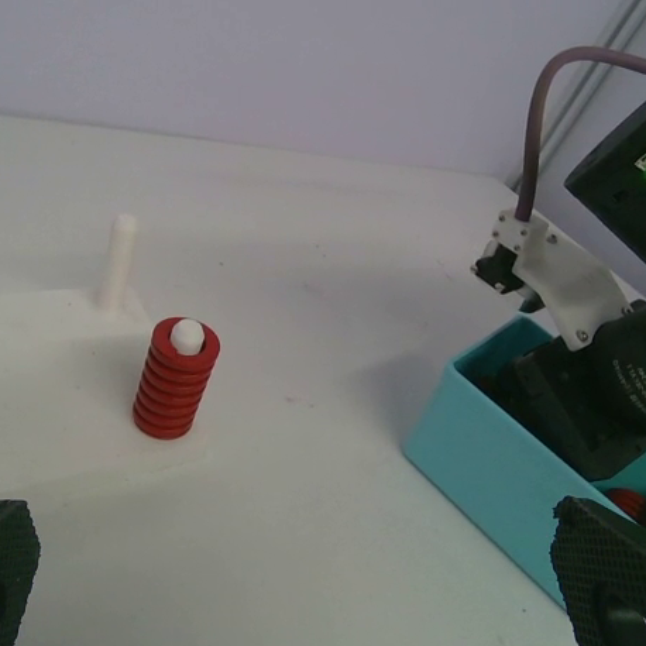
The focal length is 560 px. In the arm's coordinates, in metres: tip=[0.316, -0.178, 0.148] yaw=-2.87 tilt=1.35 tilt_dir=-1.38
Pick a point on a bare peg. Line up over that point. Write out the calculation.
Bare peg: pixel (122, 260)
Spot straight below the gripper: below the image
Error right in the image: about -0.059 m
Error up in the image: about 0.197 m
Image right, in the arm's axes = (cos(yaw), sin(yaw)) = (cos(-2.87), sin(-2.87)) = (-0.963, -0.268)
Image up, in the arm's axes = (-sin(yaw), cos(yaw)) = (0.268, -0.963)
Move = error right * image right + error up * image up = -0.059 * (-0.963, -0.268) + 0.197 * (0.268, -0.963) = (0.110, -0.174) m
New position = tip + move = (0.316, -0.178) + (0.110, -0.174) = (0.426, -0.352) m
Distance to move = sqrt(0.110^2 + (-0.174)^2) = 0.206 m
Already lined up (within 0.02 m)? 0.206 >= 0.02, so no
